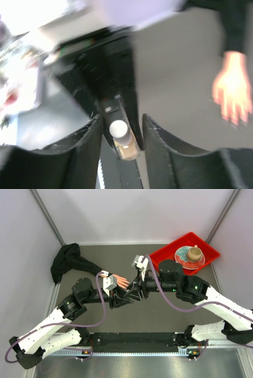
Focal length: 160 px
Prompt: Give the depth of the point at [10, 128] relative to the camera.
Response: 66.1 centimeters.

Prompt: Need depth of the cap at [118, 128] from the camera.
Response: 12.9 centimeters.

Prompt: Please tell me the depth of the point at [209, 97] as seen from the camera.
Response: 49.6 centimeters.

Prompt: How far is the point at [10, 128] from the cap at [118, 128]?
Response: 73.4 centimeters.

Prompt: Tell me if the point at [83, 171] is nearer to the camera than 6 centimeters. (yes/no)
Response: No.

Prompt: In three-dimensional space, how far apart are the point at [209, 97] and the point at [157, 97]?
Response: 16.7 centimeters.

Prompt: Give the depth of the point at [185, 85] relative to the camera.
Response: 53.2 centimeters.

